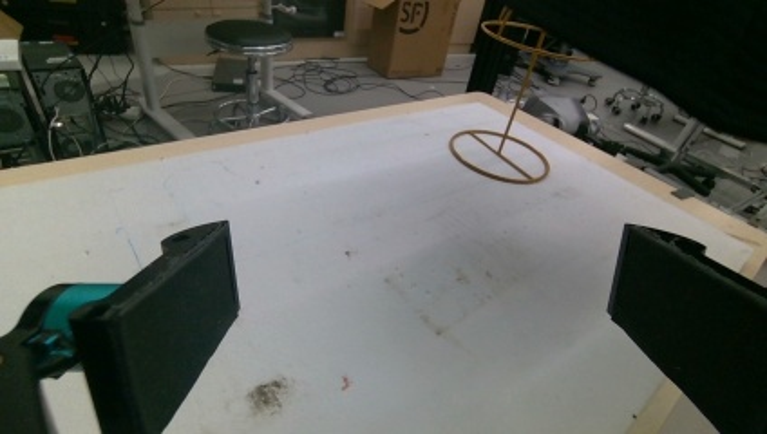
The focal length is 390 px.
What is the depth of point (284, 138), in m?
0.57
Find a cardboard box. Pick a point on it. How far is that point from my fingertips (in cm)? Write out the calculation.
Where the fingertips would meet: at (417, 243), depth ≈ 11.4 cm
Cardboard box: at (411, 31), depth ≈ 273.9 cm
Forward = object depth - fingertip depth = 273.9 - 11.4 = 262.5 cm
Right of the fingertips ≈ 18.4 cm
Down from the fingertips ≈ -130.7 cm
Total distance = sqrt(forward^2 + right^2 + down^2) = sqrt(262.5^2 + 18.4^2 + (-130.7)^2) = 293.8 cm
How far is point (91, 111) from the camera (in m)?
1.49
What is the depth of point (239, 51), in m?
1.40
